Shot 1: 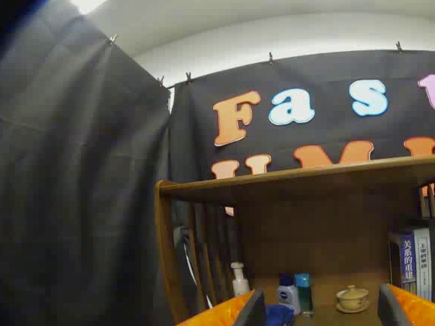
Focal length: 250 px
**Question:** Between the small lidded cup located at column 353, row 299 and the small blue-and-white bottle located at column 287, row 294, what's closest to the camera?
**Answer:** The small lidded cup

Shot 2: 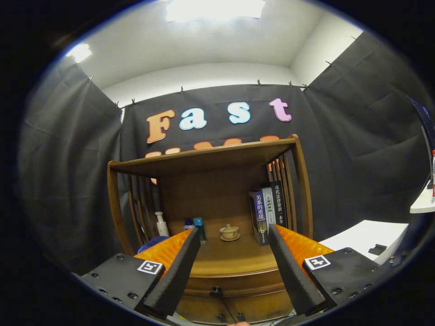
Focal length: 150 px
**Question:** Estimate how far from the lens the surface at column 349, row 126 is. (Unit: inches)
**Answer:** 32 in

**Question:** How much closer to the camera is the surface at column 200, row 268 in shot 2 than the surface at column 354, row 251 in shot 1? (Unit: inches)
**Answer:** 8 in

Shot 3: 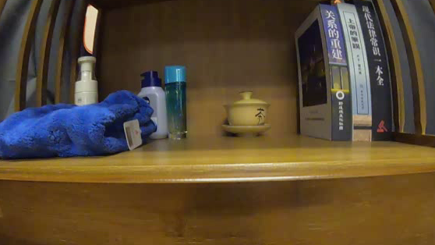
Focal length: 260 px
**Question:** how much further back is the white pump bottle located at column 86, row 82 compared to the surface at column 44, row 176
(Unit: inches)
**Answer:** 11 in

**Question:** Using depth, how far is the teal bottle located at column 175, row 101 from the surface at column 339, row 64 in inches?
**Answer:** 12 in

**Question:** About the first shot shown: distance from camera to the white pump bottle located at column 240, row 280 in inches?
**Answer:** 25 in

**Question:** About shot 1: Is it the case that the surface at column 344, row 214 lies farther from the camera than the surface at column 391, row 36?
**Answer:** No

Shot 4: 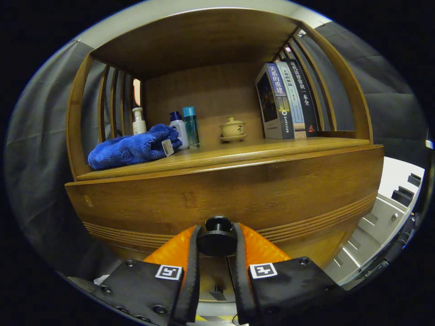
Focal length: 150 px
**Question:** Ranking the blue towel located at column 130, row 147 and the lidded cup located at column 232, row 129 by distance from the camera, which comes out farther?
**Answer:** The lidded cup

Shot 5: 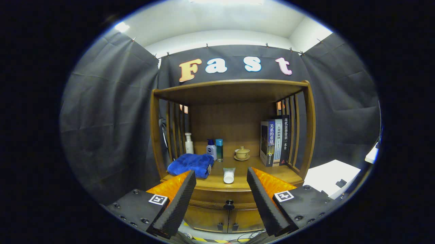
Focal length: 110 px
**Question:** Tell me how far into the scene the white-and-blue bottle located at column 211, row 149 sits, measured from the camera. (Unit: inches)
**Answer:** 25 in

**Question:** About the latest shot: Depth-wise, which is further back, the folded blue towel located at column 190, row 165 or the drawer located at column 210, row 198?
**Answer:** The folded blue towel

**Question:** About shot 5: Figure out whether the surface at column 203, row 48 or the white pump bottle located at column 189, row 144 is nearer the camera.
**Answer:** The white pump bottle located at column 189, row 144

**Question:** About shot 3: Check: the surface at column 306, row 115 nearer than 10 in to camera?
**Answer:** No

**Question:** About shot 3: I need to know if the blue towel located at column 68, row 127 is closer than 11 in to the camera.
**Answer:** Yes

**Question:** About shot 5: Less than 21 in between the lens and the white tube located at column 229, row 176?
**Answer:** Yes

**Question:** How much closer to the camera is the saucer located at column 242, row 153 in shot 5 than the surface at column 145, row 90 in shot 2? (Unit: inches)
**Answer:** 42 in

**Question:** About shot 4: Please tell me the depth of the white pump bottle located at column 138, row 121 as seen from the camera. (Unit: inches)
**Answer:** 17 in

